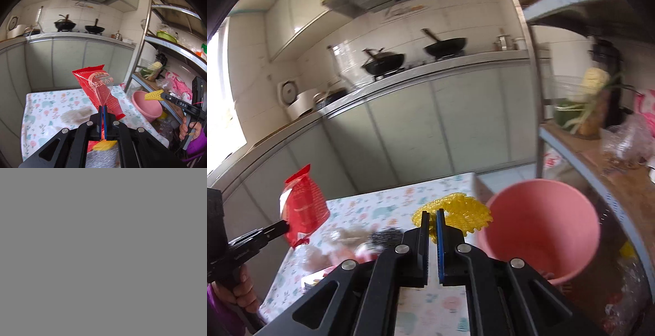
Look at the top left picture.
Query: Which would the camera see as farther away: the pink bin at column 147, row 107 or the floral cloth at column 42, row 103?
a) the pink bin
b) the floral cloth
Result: a)
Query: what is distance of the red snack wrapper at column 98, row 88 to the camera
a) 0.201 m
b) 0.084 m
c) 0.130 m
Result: c)
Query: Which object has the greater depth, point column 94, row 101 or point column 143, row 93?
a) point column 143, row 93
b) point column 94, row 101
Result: a)
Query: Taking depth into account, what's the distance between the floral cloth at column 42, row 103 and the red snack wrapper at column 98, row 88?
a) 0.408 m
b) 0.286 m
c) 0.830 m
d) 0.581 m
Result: b)
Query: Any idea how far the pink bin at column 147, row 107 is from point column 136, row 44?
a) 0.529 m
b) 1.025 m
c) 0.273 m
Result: b)
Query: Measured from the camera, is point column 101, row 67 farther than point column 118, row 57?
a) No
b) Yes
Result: a)
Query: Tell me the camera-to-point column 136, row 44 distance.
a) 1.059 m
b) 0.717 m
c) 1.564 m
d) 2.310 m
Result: a)
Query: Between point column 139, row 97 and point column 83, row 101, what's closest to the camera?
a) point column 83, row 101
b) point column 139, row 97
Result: a)
